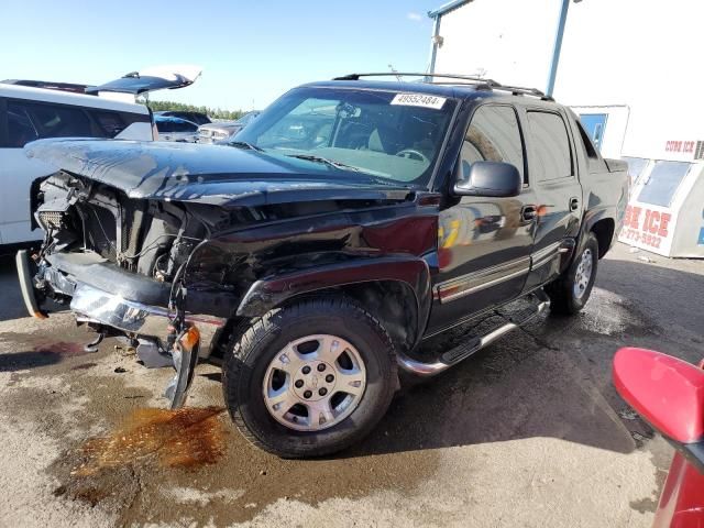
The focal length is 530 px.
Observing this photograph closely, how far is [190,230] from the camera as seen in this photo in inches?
94.0

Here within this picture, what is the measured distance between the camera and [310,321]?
2525 millimetres

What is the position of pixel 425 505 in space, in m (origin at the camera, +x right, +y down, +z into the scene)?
(0.35, 1.16, 2.57)

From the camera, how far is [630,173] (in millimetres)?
10219

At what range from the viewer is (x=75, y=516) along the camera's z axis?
7.65 ft

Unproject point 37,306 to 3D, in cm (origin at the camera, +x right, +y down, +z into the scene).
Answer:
(-183, 25, 311)

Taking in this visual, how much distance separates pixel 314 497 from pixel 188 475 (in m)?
0.63

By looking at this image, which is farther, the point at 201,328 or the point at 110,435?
the point at 110,435

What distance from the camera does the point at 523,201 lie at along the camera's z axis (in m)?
3.65

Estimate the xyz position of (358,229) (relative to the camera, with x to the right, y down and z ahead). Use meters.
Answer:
(0.03, -0.17, 2.61)

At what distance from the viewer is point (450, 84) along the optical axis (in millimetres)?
3916

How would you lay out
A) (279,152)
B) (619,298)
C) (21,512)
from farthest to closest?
(619,298) → (279,152) → (21,512)

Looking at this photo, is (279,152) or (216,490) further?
(279,152)

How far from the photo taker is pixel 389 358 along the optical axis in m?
2.80

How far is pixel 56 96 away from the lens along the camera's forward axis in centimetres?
578

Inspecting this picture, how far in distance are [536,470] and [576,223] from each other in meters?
2.46

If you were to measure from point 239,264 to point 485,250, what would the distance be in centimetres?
169

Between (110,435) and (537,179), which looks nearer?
(110,435)

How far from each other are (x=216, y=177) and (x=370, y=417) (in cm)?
146

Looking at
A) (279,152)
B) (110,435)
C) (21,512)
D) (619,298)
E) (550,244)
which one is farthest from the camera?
(619,298)

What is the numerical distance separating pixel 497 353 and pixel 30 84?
713cm

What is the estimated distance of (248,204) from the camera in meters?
2.22

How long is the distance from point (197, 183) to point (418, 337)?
5.05ft
